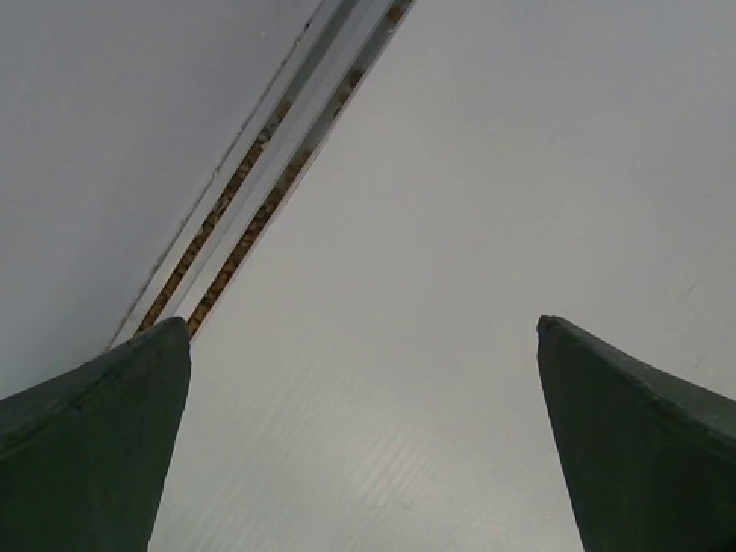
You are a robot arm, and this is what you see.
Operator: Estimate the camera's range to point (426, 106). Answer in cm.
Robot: 28.7
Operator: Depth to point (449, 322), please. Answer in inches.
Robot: 11.3
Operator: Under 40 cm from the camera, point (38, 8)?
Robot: yes
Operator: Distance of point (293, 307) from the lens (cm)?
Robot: 31.1
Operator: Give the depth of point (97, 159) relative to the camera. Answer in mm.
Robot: 280
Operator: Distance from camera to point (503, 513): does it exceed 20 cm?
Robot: yes
